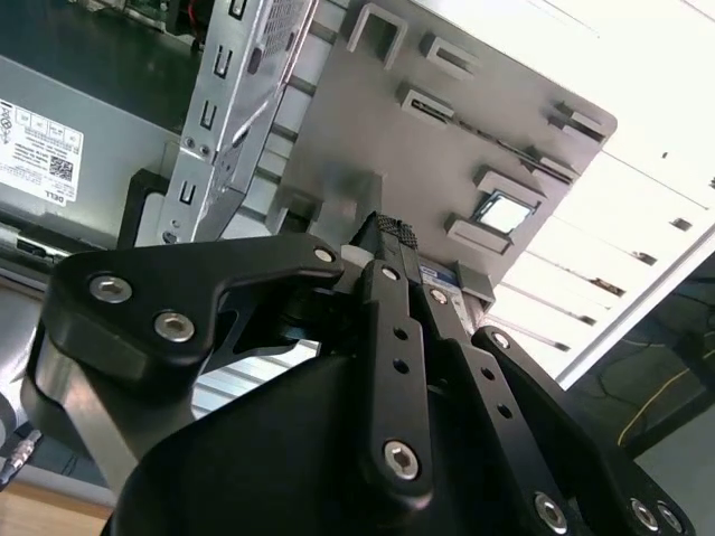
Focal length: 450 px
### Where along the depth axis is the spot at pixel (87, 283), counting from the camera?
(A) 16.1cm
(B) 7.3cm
B

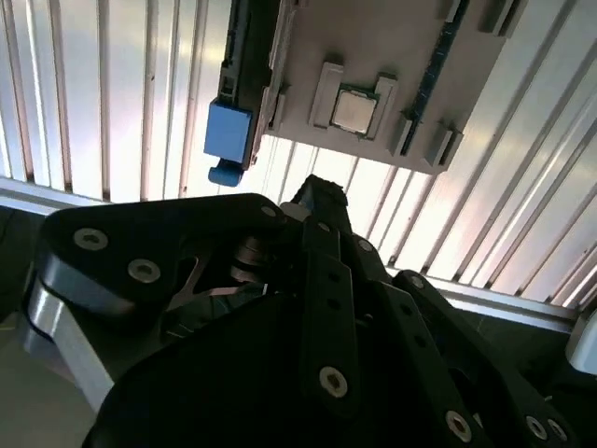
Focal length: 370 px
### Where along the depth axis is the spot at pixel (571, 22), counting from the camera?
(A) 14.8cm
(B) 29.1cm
B

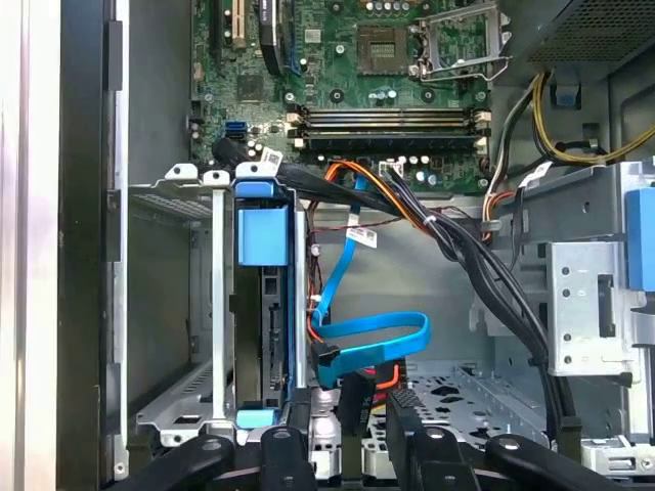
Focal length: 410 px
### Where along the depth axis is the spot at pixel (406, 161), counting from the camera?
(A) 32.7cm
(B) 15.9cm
A

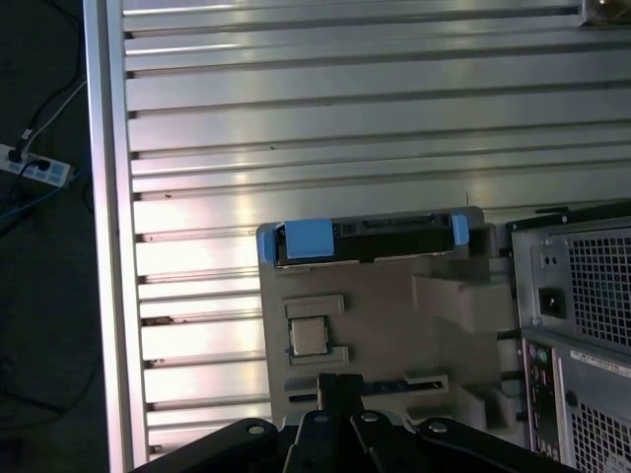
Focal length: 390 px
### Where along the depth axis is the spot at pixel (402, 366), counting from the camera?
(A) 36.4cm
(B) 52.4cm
A

